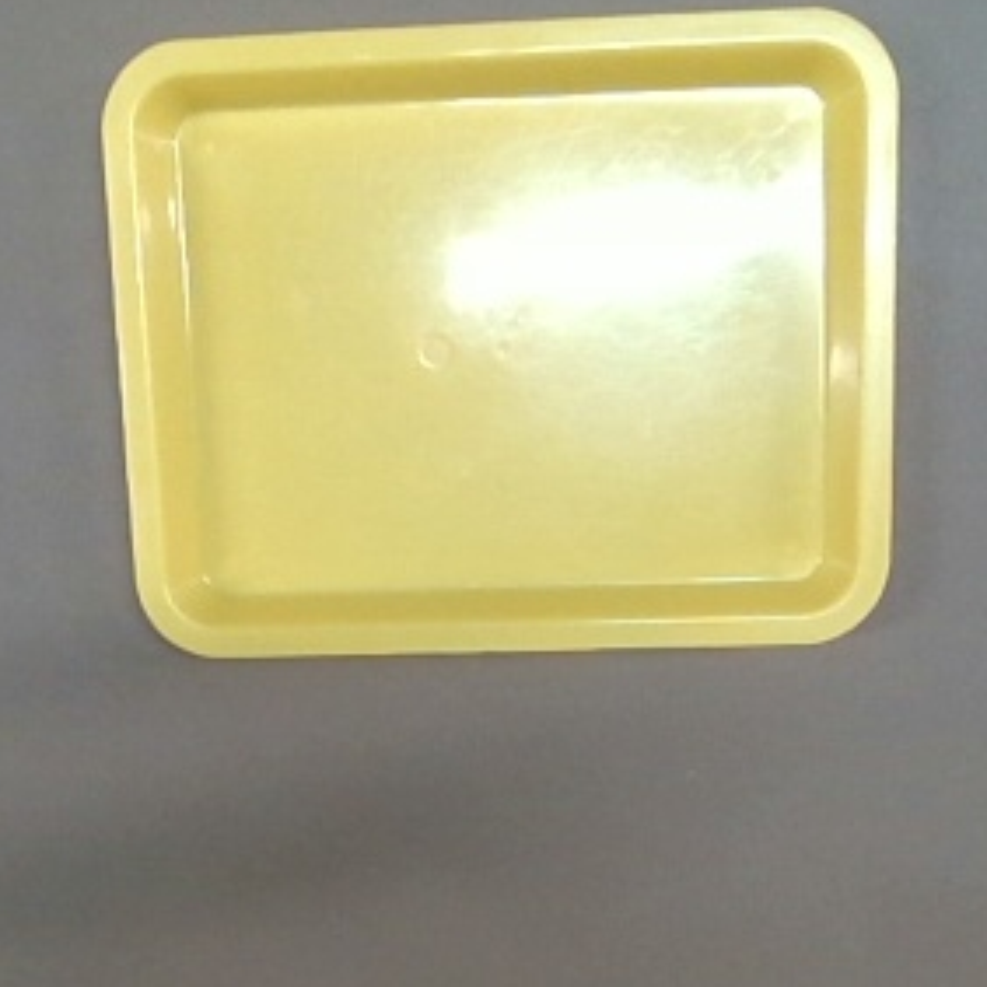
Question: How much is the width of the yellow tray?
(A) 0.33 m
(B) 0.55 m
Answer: A

